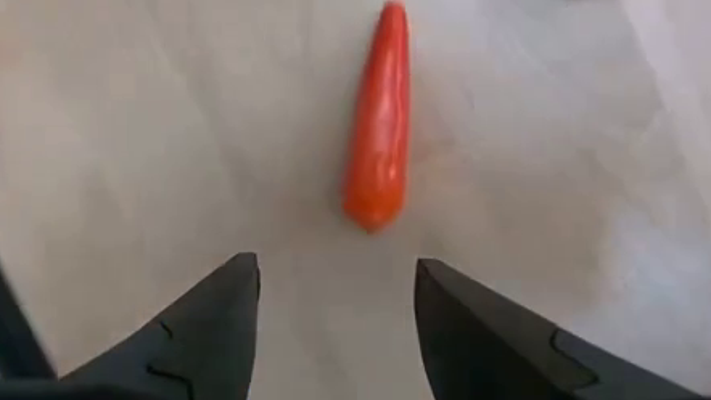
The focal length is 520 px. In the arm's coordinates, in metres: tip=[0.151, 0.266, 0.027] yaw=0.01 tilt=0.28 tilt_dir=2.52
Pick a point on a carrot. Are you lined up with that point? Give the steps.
Carrot: pixel (377, 167)
Where the gripper would land: (359, 235)
Error right in the picture ≈ 0.005 m
Error up in the picture ≈ 0.020 m
Picture right, in the arm's axes = (cos(yaw), sin(yaw)) = (cos(0.01), sin(0.01)) = (1.000, 0.010)
Picture up, in the arm's axes = (-sin(yaw), cos(yaw)) = (-0.010, 1.000)
Move = error right × picture right + error up × picture up = 0.005 × (1.000, 0.010) + 0.020 × (-0.010, 1.000) = (0.005, 0.020) m
Goal = tip + move = (0.151, 0.266) + (0.005, 0.020) = (0.156, 0.286) m
Length of the move = √(0.005² + 0.020²) = 0.021 m
Lined up (within 0.02 m)? 0.021 ≥ 0.02, so no
